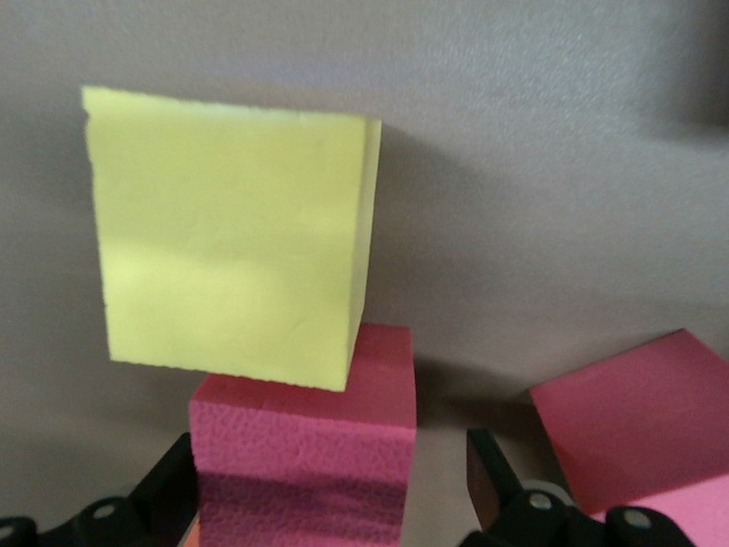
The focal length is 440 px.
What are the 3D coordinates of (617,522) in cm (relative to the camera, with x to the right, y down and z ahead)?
(5.4, 5.4, 9.5)

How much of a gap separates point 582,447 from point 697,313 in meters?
0.07

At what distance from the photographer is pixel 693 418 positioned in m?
0.12

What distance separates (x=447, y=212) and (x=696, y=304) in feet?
0.30

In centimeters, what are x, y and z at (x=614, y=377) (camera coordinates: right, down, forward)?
(8.4, 3.5, 14.9)

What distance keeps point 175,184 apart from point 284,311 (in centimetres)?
3.4

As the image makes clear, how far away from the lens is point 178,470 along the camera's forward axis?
124mm

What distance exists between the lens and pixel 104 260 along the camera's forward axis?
96 mm

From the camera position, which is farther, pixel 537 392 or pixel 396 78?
pixel 537 392

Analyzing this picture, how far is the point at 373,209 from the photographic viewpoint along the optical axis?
0.14 m

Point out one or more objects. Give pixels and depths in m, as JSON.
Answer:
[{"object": "red block", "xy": [302, 456], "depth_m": 0.112}]

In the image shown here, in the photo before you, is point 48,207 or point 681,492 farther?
point 48,207

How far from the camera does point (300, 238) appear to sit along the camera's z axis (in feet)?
0.30

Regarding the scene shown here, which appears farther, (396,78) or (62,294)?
(62,294)

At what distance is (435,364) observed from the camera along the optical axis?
0.543 feet

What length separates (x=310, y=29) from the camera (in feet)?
0.43

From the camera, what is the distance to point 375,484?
0.371ft

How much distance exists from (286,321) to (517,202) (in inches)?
3.48
